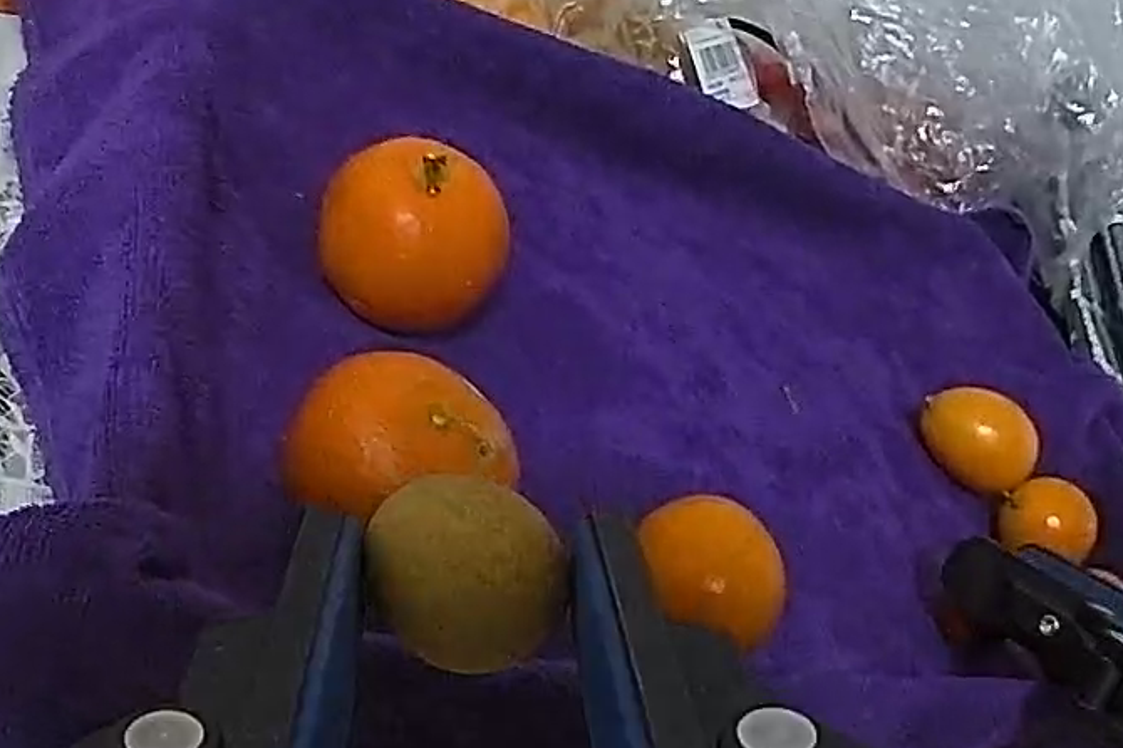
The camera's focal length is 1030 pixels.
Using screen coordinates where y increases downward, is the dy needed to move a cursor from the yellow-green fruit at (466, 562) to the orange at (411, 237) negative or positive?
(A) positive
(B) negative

(B)

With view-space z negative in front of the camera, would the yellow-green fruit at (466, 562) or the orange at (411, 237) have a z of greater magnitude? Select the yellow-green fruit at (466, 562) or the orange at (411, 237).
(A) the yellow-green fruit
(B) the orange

(B)

